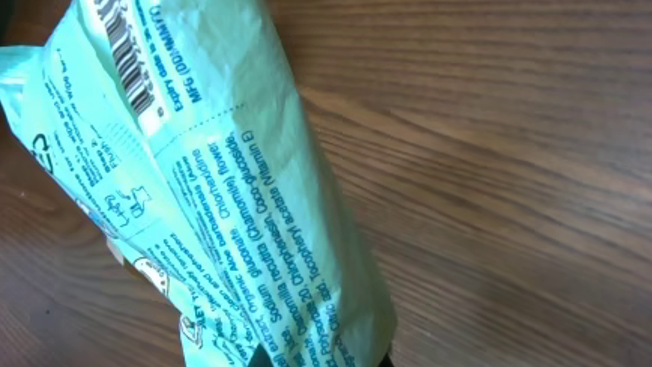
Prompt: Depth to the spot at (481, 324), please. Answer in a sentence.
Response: The z-distance from the camera to the spot at (481, 324) is 255 mm.

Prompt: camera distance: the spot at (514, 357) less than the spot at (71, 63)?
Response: no

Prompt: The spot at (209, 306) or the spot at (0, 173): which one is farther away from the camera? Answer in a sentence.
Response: Between the spot at (209, 306) and the spot at (0, 173), the more distant from the lens is the spot at (0, 173).

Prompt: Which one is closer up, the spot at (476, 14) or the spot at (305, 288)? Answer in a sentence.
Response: Of the spot at (476, 14) and the spot at (305, 288), the camera is closer to the spot at (305, 288).

